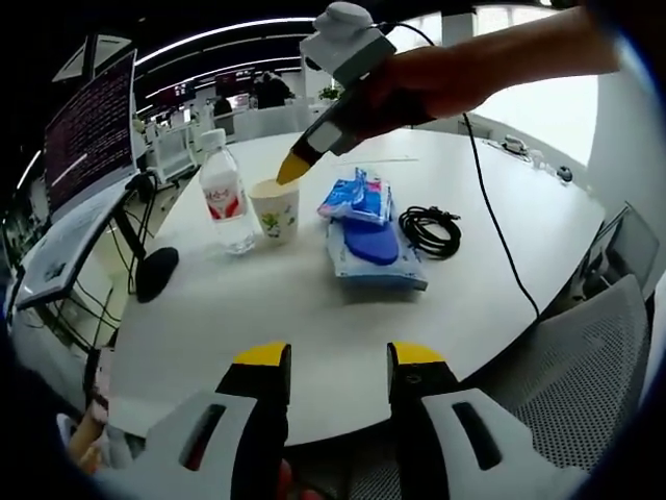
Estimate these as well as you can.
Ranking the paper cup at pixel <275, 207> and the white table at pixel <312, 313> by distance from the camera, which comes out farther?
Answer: The paper cup.
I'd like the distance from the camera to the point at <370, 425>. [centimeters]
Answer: 13.6 cm.
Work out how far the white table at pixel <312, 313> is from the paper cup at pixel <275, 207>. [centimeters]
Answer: 13.9 cm.
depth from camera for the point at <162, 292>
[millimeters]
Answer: 236 mm.
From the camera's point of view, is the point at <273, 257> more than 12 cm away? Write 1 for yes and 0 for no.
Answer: 1
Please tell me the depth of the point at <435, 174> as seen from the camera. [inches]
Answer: 21.8 in.
